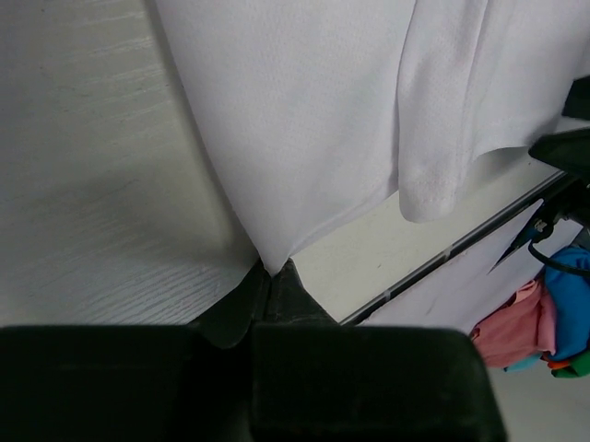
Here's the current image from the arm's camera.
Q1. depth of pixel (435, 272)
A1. approximately 11.1 in

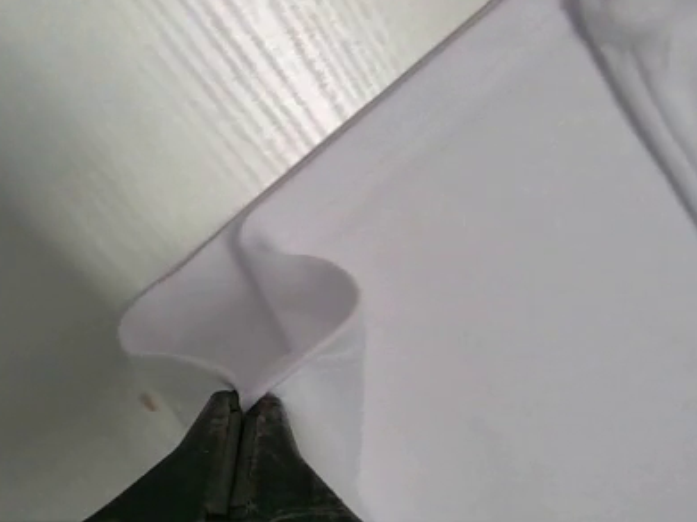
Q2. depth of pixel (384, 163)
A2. approximately 7.7 in

